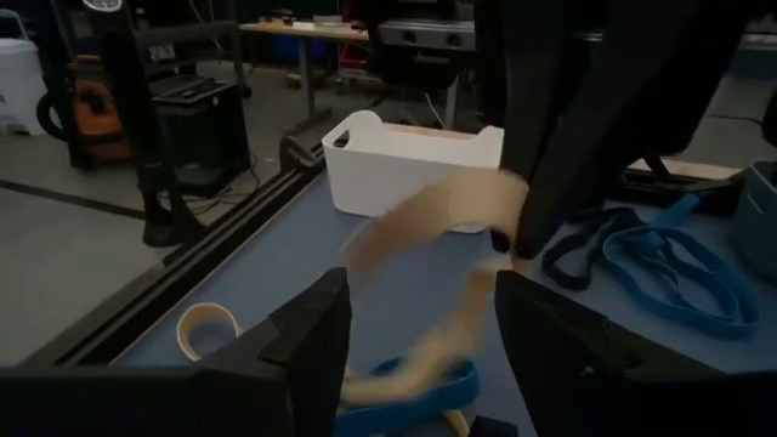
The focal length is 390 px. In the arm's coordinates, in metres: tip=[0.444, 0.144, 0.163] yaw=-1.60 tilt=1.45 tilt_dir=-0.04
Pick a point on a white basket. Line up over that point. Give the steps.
White basket: at (390, 162)
Going straight down, the gripper lands at: (427, 290)
Error right in the picture ≈ -0.010 m
Error up in the picture ≈ 0.294 m
Picture right, in the arm's axes = (cos(yaw), sin(yaw)) = (cos(-1.60), sin(-1.60)) = (-0.029, -1.000)
Picture up, in the arm's axes = (-sin(yaw), cos(yaw)) = (1.000, -0.029)
Move = error right × picture right + error up × picture up = -0.010 × (-0.029, -1.000) + 0.294 × (1.000, -0.029) = (0.294, 0.001) m
New position = tip + move = (0.444, 0.144) + (0.294, 0.001) = (0.738, 0.145) m
Distance to move = √(0.294² + 0.001²) = 0.294 m
Lined up before moving (within 0.02 m)? 0.294 ≥ 0.02, so no
